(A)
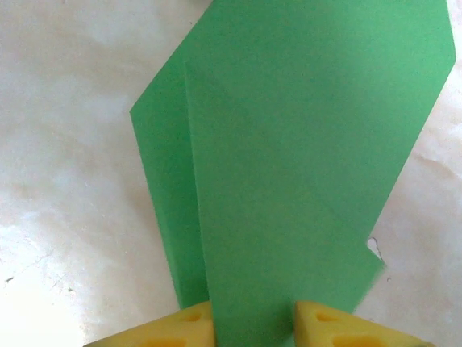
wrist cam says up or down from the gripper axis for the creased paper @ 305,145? up
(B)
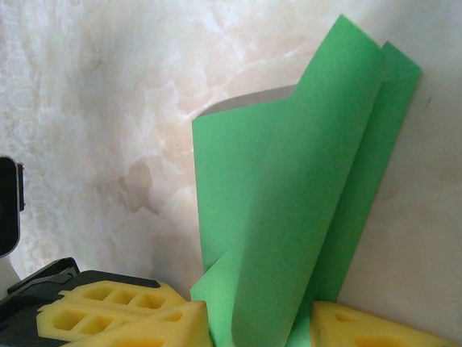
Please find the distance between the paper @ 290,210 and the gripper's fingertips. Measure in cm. 3.8
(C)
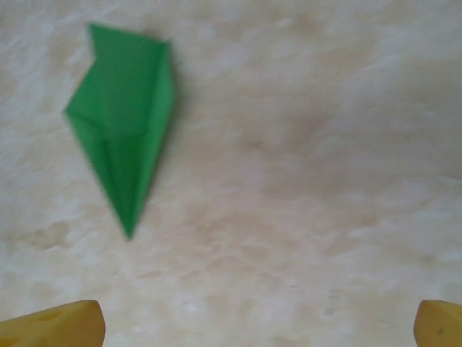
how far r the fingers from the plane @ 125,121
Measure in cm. 25.7
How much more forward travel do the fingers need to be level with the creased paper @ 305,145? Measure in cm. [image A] 4.3
